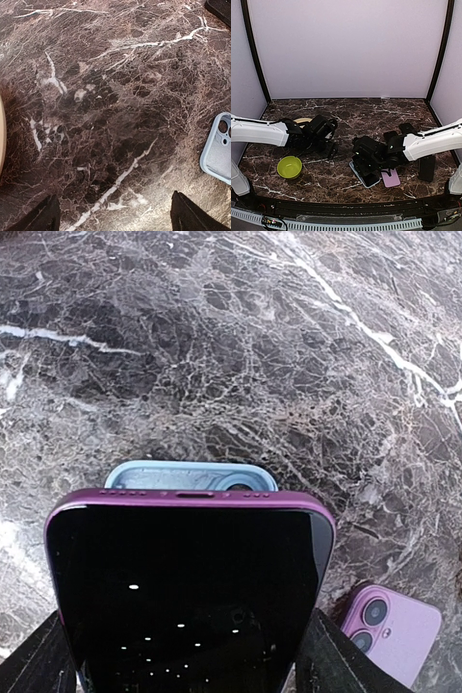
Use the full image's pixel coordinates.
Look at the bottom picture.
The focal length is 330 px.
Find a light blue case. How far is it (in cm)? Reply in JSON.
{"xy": [192, 476], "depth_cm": 14.7}
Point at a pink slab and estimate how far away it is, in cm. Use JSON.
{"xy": [391, 628], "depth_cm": 13.3}
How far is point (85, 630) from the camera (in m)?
0.079
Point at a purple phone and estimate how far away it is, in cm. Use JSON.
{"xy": [188, 597], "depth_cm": 7.7}
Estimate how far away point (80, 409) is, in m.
0.154
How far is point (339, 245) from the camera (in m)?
0.173
